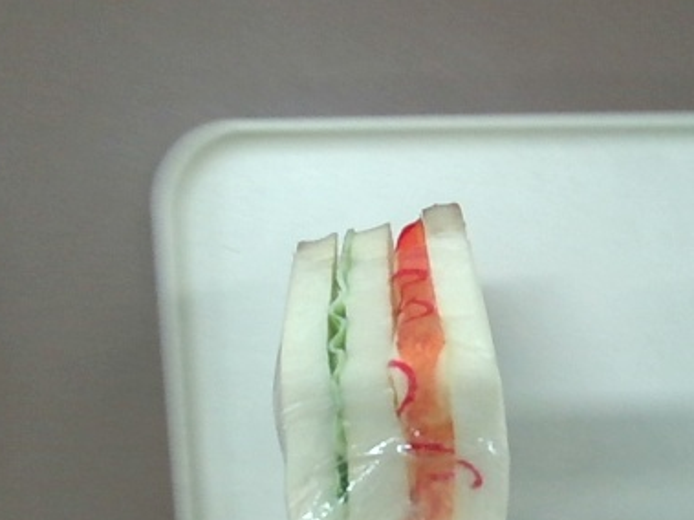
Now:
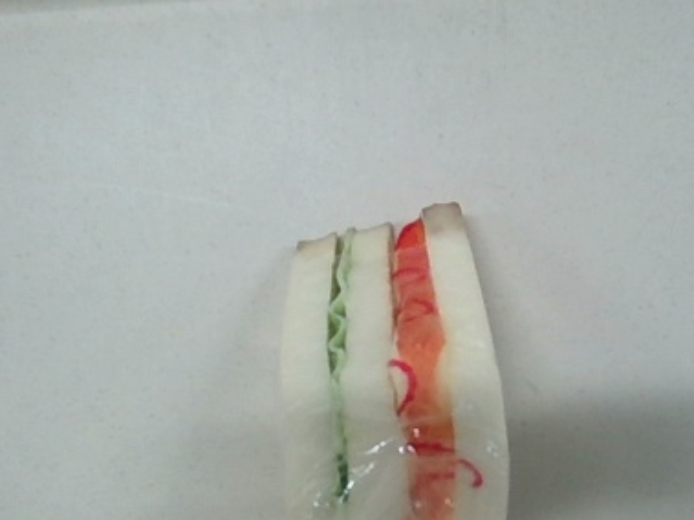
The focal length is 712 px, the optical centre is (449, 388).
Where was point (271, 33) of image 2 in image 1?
[579, 173]
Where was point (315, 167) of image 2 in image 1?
[597, 265]
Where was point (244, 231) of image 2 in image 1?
[543, 305]
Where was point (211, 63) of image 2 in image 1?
[535, 190]
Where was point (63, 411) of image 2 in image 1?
hidden
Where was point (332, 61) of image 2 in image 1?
[617, 194]
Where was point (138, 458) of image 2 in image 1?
hidden
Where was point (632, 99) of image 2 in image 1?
out of view
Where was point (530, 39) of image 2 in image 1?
out of view
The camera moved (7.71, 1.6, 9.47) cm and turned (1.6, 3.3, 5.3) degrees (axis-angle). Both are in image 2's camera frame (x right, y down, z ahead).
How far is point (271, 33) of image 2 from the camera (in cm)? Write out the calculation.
Same point in image 1: (579, 173)
Lens distortion: small
With the camera's turn undone = (579, 173) rotated by (-1.6, -3.3, -5.3) degrees = (517, 187)
Disparity in x = 517 - 271 = 246 px
Pixels from centre = 517 - 449 = 68 px
Depth = (focal length × move right - pixels from centre × move ahead) / disparity = (712 × 7.71 - 68 × 9.47) / 246 = (5489.52 - 643.96) / 246 = 4845.56 / 246 = 19.7 cm
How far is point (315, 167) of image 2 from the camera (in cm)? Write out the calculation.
Same point in image 1: (597, 265)
Lens distortion: small
With the camera's turn undone = (597, 265) rotated by (-1.6, -3.3, -5.3) degrees = (543, 275)
Disparity in x = 543 - 315 = 228 px
Pixels from centre = 543 - 449 = 94 px
Depth = (focal length × move right - pixels from centre × move ahead) / disparity = (712 × 7.71 - 94 × 9.47) / 228 = (5489.52 - 890.18) / 228 = 4599.34 / 228 = 20.2 cm
